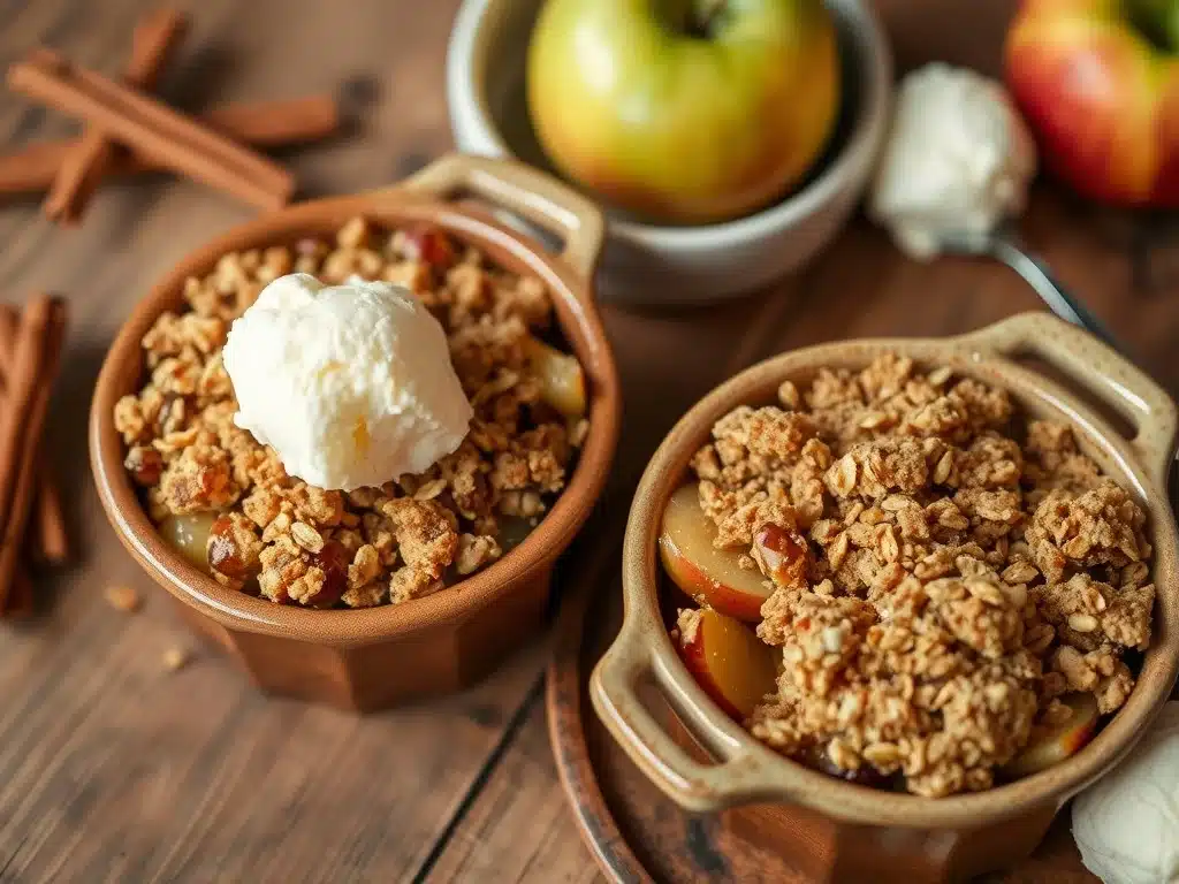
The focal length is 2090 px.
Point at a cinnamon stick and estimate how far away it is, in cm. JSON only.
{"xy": [152, 128], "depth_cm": 55.3}
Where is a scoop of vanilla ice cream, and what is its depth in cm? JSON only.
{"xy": [344, 382], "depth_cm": 44.1}
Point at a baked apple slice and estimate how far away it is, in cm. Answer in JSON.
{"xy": [707, 561], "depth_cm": 44.5}
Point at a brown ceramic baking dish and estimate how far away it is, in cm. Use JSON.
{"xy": [453, 611], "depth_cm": 44.3}
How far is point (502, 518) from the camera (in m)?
0.464
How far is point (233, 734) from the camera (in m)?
0.486
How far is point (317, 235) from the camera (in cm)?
50.0
